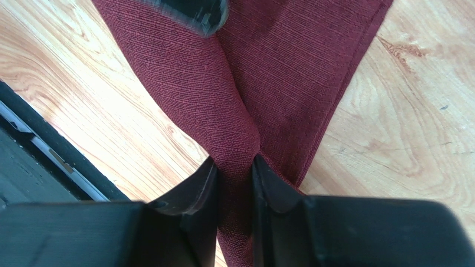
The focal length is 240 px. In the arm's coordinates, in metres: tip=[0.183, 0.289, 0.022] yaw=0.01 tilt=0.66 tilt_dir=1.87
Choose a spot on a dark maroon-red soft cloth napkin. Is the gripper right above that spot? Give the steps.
Dark maroon-red soft cloth napkin: pixel (246, 85)
Going straight down, the gripper lands at: (233, 160)
Error right in the picture: about 0.007 m
Error up in the picture: about 0.045 m
Picture right, in the arm's axes = (cos(yaw), sin(yaw)) = (cos(0.01), sin(0.01)) = (1.000, 0.010)
Picture up, in the arm's axes = (-sin(yaw), cos(yaw)) = (-0.010, 1.000)
Move = error right * picture right + error up * picture up = 0.007 * (1.000, 0.010) + 0.045 * (-0.010, 1.000) = (0.007, 0.045) m
New position = tip + move = (0.183, 0.289) + (0.007, 0.045) = (0.190, 0.334) m
Distance to move = sqrt(0.007^2 + 0.045^2) = 0.046 m
Lined up (within 0.02 m)? 0.046 >= 0.02, so no
